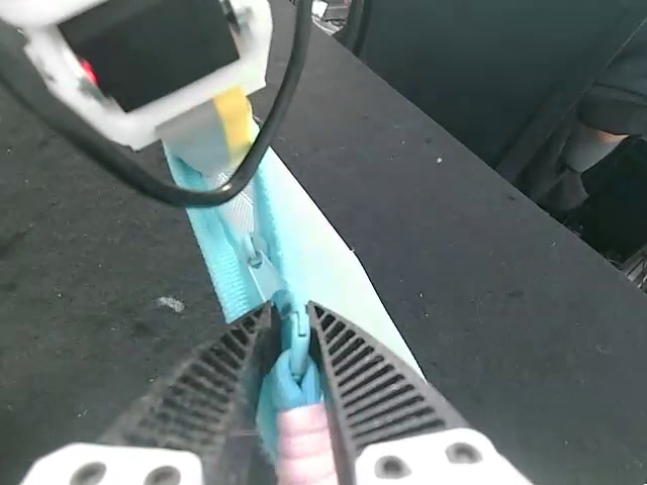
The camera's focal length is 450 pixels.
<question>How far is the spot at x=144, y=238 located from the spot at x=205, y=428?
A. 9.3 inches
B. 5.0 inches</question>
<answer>A</answer>
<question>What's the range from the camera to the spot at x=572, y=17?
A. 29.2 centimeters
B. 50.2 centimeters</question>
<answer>B</answer>
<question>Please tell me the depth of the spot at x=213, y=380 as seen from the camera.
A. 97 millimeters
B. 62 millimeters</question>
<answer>A</answer>
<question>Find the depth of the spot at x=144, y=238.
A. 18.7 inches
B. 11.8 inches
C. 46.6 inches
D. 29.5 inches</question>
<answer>B</answer>
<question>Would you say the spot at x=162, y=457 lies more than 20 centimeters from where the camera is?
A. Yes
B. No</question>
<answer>B</answer>
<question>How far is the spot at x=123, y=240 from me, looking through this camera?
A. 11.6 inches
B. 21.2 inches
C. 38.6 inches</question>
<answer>A</answer>
